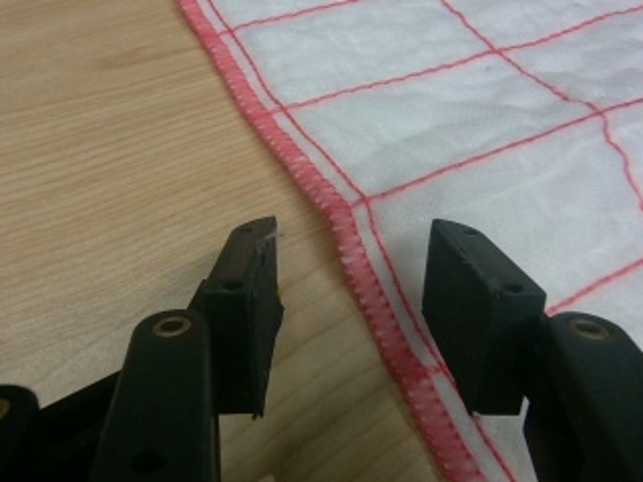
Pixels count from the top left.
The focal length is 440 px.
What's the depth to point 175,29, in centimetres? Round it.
It's roughly 16 centimetres from the lens.
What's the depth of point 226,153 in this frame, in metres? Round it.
It's roughly 0.13 metres from the lens.
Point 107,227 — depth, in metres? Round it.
0.12 metres, roughly.
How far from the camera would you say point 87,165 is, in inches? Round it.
Its depth is about 5 inches.
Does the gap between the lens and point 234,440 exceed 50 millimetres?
Yes
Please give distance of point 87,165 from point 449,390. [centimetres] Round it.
Roughly 12 centimetres in a straight line.
